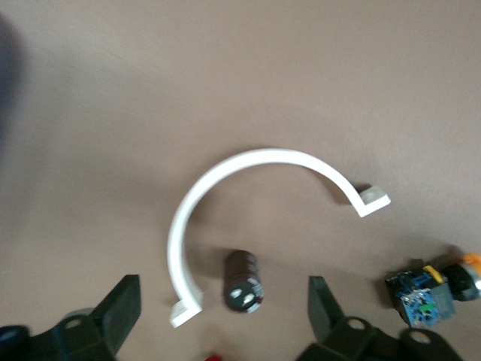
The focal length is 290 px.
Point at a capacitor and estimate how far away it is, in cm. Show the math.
Position in the image: (242, 280)
Endpoints: (223, 281), (260, 281)
Apparent size = 260 - 223 = 37 px
Real size ~ 2.7 cm
Depth = focal length * real size / apparent size = 290 * 2.7 / 37 = 21.2 cm
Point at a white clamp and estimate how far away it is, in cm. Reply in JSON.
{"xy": [205, 183], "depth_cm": 20.7}
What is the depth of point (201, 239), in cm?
24.2
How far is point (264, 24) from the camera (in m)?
0.210
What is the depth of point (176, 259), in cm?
22.0
